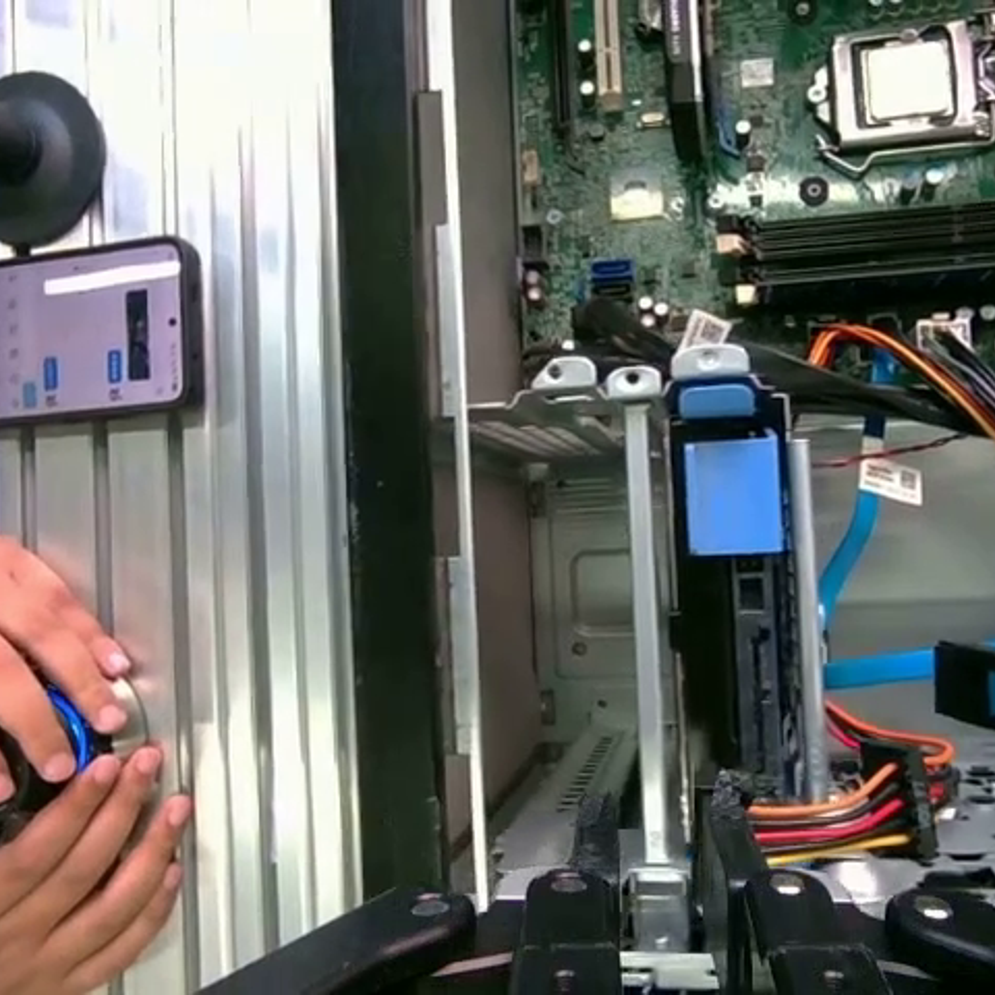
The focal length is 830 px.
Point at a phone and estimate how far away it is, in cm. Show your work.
Pixel: (73, 332)
Edge pixels: (64, 252), (80, 417)
Size in the image = √((80 − 64)² + (417 − 252)²) = 166 px
Actual size ≈ 7.8 cm
Distance from the camera = focal length × actual size ÷ size in the image = 830 × 7.8 ÷ 166 = 39.0 cm
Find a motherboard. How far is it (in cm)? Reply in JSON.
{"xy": [861, 123], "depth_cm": 31.8}
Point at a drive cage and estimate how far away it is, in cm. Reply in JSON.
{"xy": [647, 622], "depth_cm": 19.2}
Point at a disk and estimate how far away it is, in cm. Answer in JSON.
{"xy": [730, 498], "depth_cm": 18.8}
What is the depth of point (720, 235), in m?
0.31
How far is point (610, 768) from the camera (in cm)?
27.9
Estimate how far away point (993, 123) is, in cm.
31.2
